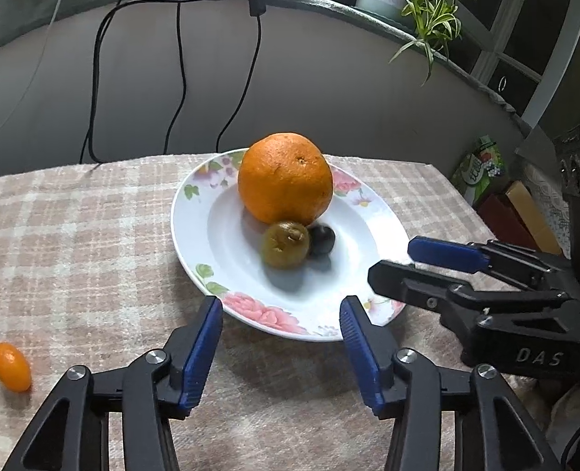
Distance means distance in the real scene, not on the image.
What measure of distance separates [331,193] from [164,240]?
12.6cm

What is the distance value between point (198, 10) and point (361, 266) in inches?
13.46

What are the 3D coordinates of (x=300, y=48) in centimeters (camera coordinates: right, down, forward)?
(1.7, -26.7, 33.9)

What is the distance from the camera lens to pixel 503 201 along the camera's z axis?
63.6 cm

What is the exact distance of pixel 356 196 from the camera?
0.810 ft

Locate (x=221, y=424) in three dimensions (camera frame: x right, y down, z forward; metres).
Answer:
(-0.034, 0.097, 0.118)

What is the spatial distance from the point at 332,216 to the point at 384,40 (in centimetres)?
34.7

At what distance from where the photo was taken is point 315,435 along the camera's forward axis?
12.5 centimetres

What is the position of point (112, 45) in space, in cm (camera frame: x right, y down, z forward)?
(-21.5, -23.1, 23.3)

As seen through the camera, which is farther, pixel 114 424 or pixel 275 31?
pixel 275 31

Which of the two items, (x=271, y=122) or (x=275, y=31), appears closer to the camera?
(x=275, y=31)

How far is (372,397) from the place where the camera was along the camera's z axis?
6.6 centimetres

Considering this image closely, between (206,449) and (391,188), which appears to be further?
(391,188)

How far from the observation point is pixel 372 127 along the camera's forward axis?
505 millimetres

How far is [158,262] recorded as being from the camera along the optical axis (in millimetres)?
173

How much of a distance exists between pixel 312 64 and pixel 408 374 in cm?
41.9

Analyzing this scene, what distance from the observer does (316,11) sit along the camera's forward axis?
0.295m

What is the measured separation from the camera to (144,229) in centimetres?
18.7

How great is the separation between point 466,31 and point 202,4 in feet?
5.377

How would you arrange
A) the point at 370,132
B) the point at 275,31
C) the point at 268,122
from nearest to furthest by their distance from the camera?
the point at 275,31, the point at 268,122, the point at 370,132

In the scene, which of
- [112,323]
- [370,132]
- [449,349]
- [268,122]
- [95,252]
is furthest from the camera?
[370,132]

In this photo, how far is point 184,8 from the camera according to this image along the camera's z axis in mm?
239

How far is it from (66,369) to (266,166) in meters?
0.178
